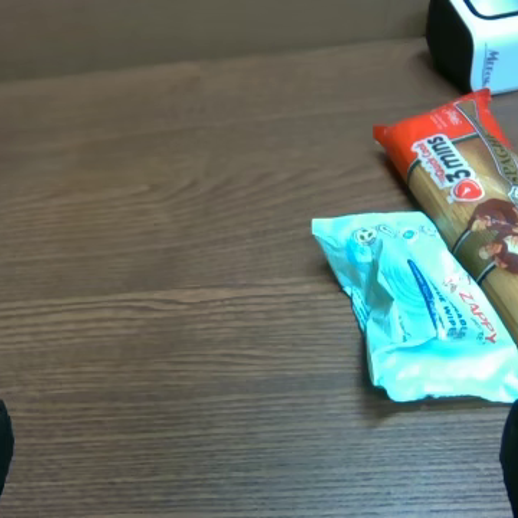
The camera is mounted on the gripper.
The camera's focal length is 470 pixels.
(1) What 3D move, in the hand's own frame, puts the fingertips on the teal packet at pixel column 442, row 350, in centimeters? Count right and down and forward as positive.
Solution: [9.8, 7.1, 12.0]
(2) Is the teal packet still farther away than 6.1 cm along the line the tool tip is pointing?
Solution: yes
